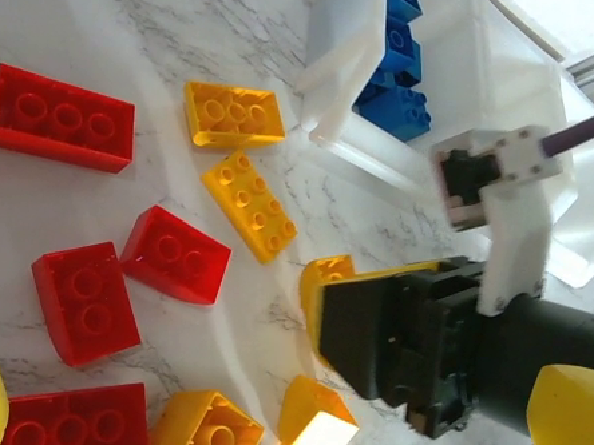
Q1. Ranking the spot at (410, 179) and the spot at (333, 102) by distance from the camera, which comes out farther?
[1] the spot at (333, 102)
[2] the spot at (410, 179)
A1. 2

Q2. Quick one: depth of the spot at (165, 31)?
[1] 19.4 cm
[2] 50.4 cm
[3] 31.3 cm
[4] 12.1 cm
A2. 3

Q3. So how far away from us is the spot at (591, 429) in this picture?
[1] 8.5 cm
[2] 3.9 cm
A3. 1

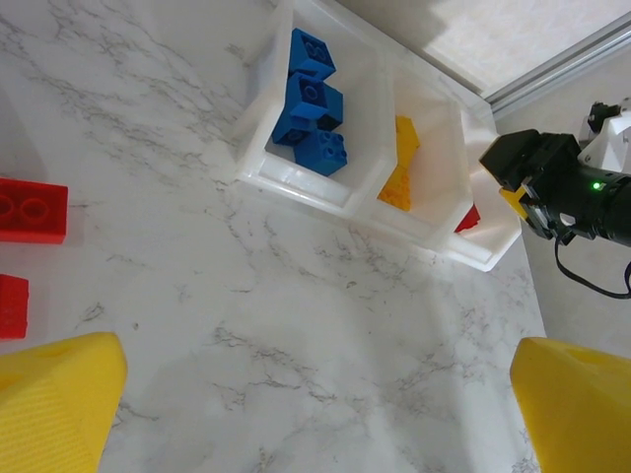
Q4. Ranking the spot at (61, 282) and the spot at (380, 111) by distance from the camera, which comes out farther?
[1] the spot at (380, 111)
[2] the spot at (61, 282)
A4. 1

Q5. Quick one: depth of the spot at (158, 156)?
[1] 29.7 cm
[2] 98.5 cm
[3] 16.3 cm
[4] 54.1 cm
A5. 1

Q6. So how far away from us is the spot at (219, 374) in this picture?
[1] 27.6 cm
[2] 3.4 cm
[3] 13.8 cm
[4] 6.9 cm
A6. 1

